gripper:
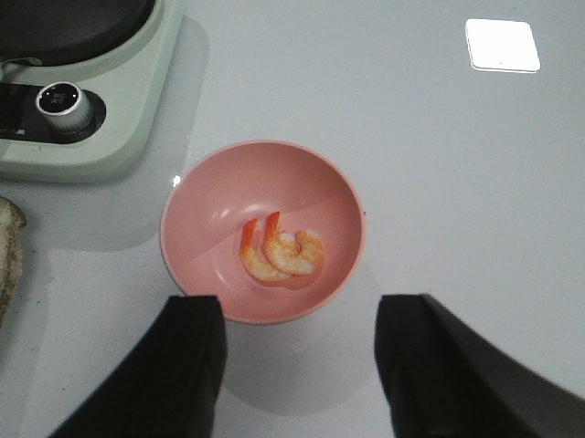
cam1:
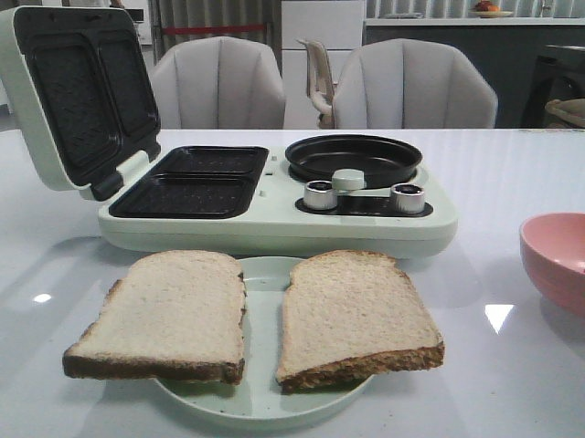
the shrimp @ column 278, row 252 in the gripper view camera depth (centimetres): 33.3
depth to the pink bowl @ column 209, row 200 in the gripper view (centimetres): 33.9
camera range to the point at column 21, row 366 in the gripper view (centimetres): 31.1
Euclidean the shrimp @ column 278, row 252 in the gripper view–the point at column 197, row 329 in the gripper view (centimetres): 24.0
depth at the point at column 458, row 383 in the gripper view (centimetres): 8.1
